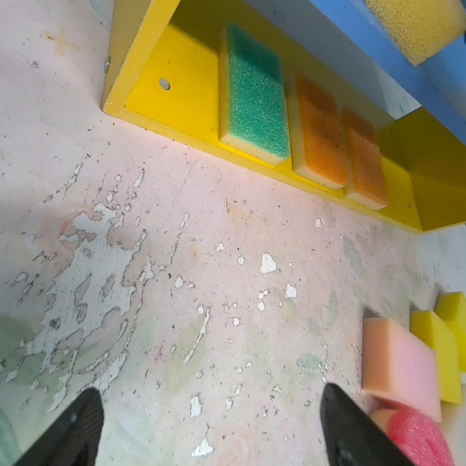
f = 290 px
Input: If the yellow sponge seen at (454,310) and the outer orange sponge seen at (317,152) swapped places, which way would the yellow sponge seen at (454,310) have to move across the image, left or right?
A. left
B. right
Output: A
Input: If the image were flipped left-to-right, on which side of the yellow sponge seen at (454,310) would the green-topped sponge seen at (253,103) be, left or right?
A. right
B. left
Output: A
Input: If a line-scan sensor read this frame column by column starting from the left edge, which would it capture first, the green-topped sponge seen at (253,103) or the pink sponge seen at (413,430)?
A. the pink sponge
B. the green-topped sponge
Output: B
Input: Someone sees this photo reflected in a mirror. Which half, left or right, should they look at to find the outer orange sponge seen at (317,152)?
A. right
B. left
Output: B
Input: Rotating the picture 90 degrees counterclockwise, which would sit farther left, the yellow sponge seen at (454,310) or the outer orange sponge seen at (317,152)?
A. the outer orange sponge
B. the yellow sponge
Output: A
